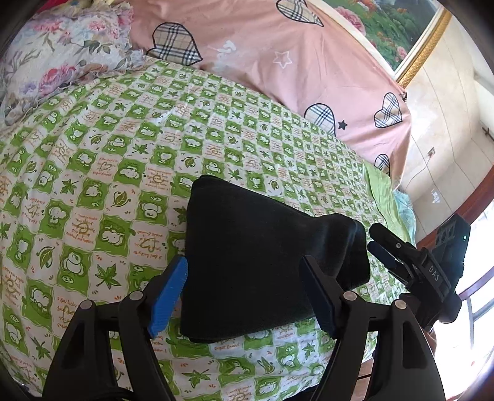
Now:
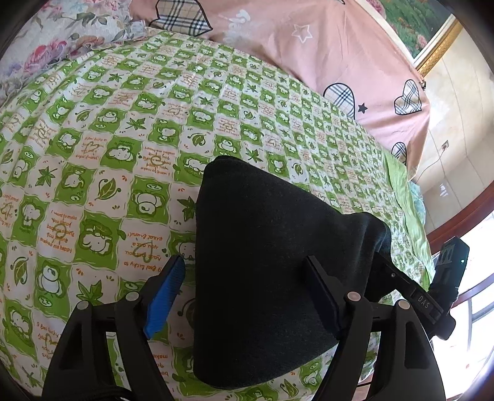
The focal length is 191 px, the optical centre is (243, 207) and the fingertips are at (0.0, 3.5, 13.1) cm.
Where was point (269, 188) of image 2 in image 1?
[246, 200]
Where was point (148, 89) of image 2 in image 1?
[149, 118]
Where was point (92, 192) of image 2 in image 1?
[109, 201]
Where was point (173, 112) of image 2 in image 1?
[169, 139]
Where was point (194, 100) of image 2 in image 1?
[186, 128]
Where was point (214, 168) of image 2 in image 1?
[201, 184]
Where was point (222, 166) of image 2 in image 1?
[206, 183]
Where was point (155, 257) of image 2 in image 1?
[157, 248]
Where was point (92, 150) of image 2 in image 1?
[106, 168]
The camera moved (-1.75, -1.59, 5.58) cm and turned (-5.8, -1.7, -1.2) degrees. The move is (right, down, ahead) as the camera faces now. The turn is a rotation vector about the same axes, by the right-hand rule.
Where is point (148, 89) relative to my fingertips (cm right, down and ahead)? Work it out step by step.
In image 1: (149, 118)
Lens distortion: too large to triangulate
Depth by eye ≈ 21.5 cm
Right of the camera ≈ -13.8 cm
Down from the camera ≈ -17.3 cm
From the fingertips = (right, down, depth) − fingertips = (-13.8, -17.3, 21.5) − (0.0, 3.5, 13.1) = (-13.8, -20.8, 8.4) cm
If I closed now, would that point be between the fingertips? no
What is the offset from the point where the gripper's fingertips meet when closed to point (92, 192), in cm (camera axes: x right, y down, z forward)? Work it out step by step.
In image 1: (109, 201)
Lens distortion: too large to triangulate
Depth by eye ≈ 12.9 cm
Right of the camera ≈ -13.2 cm
Down from the camera ≈ -1.3 cm
From the fingertips = (right, down, depth) − fingertips = (-13.2, -1.3, 12.9) − (0.0, 3.5, 13.1) = (-13.2, -4.8, -0.2) cm
If I closed now, would that point be between the fingertips? no
